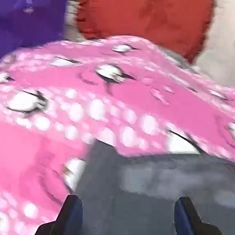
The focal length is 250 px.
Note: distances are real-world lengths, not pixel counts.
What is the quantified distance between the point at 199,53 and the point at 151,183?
595 mm

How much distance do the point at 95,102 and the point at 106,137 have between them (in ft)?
0.144

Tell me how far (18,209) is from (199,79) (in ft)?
1.250

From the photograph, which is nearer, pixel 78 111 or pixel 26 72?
pixel 78 111

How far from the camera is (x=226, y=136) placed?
0.296 meters

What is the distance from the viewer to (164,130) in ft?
0.882

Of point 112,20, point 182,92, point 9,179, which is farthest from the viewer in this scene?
point 112,20

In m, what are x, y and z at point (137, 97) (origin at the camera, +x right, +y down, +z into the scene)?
(0.023, -0.023, 0.289)

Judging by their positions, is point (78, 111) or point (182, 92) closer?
point (78, 111)

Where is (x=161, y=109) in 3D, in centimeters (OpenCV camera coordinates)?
(5.1, -1.0, 28.6)

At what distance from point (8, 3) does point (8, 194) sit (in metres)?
0.370

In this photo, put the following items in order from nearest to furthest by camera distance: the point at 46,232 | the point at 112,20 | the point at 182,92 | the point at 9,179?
the point at 46,232 < the point at 9,179 < the point at 182,92 < the point at 112,20

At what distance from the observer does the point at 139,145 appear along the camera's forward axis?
0.840ft

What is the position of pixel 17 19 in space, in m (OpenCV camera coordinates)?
(-0.196, -0.196, 0.445)

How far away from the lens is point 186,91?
1.055ft

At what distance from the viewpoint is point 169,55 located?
51.4 centimetres

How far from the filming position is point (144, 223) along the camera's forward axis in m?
0.194

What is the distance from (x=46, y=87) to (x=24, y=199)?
14.4 cm

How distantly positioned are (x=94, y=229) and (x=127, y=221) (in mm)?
29

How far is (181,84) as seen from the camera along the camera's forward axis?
13.08 inches

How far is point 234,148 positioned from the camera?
28.6 centimetres

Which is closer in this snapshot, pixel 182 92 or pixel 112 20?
pixel 182 92

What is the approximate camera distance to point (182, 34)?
694 millimetres
